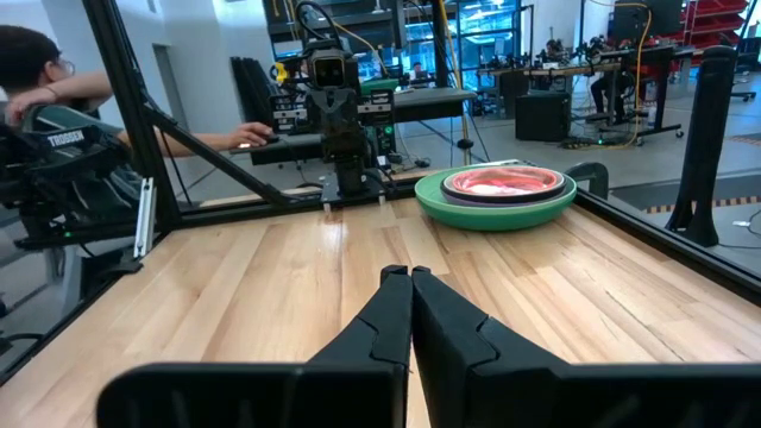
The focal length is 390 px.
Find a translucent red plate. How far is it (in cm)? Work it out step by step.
Pixel: (501, 184)
Edges: (441, 184), (564, 184)
Span in the image = 564 - 441 = 123 px
Physical span ≈ 17.8 cm
Depth = focal length * physical span / span in the image = 390 * 17.8 / 123 = 56.4 cm
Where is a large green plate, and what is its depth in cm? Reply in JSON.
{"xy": [464, 218], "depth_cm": 54.2}
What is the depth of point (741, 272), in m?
0.38
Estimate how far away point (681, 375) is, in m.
0.04
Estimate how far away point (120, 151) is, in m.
0.78
